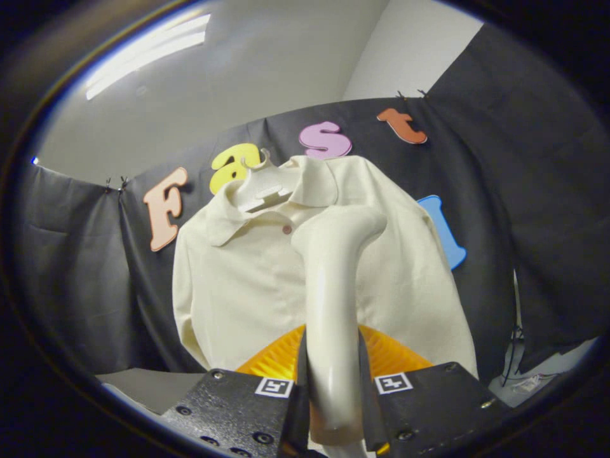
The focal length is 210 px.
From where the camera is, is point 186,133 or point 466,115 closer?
point 466,115

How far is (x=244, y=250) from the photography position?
0.962ft

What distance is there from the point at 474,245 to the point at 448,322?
515 mm

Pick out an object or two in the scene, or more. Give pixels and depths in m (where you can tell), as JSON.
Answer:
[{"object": "pale hanger", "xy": [262, 190]}, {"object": "long light strip", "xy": [144, 54]}, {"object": "garment steamer", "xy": [333, 299], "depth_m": 0.117}, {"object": "shirt", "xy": [240, 279], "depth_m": 0.276}]

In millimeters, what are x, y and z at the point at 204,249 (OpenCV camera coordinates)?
(-160, 35, 303)

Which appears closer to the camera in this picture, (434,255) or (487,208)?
(434,255)

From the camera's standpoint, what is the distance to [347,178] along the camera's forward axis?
339mm

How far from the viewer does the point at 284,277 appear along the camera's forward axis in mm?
271

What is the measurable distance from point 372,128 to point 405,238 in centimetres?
75.0

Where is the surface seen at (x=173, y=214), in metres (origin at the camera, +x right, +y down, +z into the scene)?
(-0.513, -0.068, 0.688)

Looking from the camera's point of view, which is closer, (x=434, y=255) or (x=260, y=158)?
(x=434, y=255)

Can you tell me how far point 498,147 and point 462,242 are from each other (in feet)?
1.781

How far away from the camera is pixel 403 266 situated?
0.261 m

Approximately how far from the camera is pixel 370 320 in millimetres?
237

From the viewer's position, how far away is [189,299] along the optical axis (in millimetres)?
272

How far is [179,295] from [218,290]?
0.082 metres

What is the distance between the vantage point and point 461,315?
0.208 meters

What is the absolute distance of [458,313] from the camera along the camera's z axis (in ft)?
0.690
